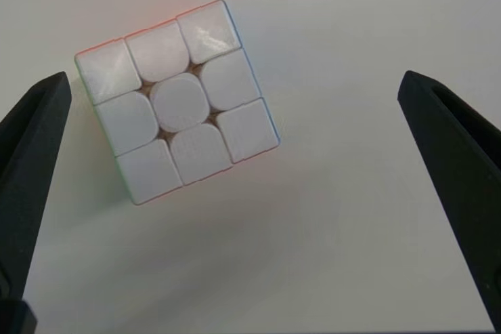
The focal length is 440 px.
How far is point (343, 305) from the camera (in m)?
0.216
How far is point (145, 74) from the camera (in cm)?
15.0
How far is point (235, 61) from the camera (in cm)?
15.4
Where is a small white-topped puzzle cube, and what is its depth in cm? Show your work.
Position in the image: (169, 78)
Endpoints: (148, 28), (208, 176)
Apparent size = √((208 − 148)² + (176 − 28)²) = 160 px
True size ≈ 5.5 cm
Distance = focal length × true size ÷ apparent size = 440 × 5.5 ÷ 160 = 15.1 cm
